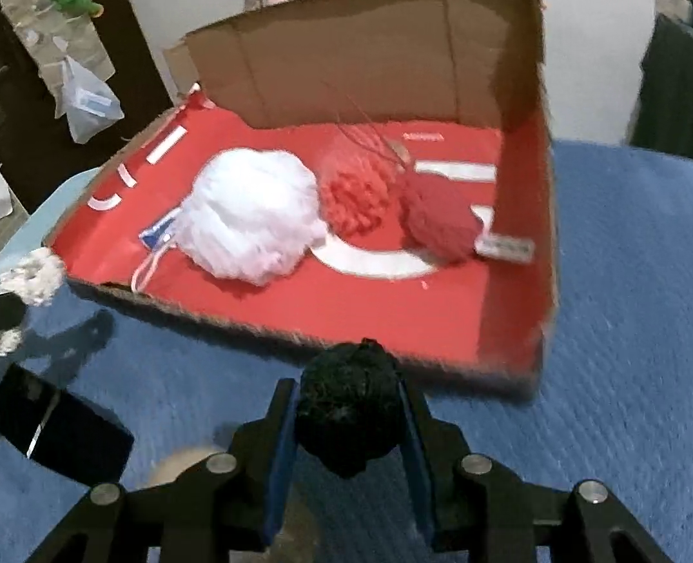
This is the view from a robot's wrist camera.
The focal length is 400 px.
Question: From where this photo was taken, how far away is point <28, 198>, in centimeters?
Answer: 98.0

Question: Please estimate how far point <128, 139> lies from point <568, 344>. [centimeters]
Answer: 165.1

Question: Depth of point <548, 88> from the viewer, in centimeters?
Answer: 99.2

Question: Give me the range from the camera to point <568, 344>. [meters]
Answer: 0.180

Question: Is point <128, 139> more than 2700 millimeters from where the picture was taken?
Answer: Nope

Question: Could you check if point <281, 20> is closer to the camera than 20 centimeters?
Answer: Nope

